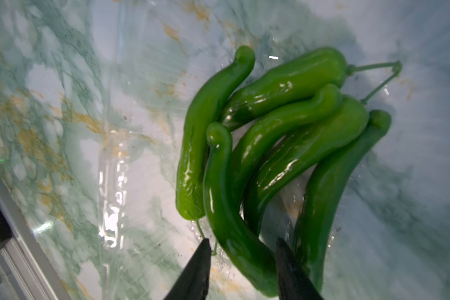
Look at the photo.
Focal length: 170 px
**Question:** I'd like the distance from the camera to the green pepper at x=250, y=254.
Options: 6.1 cm | 8.8 cm
**Answer:** 8.8 cm

**Question:** How far do I need to slide sideways to line up with the green pepper at x=250, y=254?
**Answer:** right by 0.6 cm

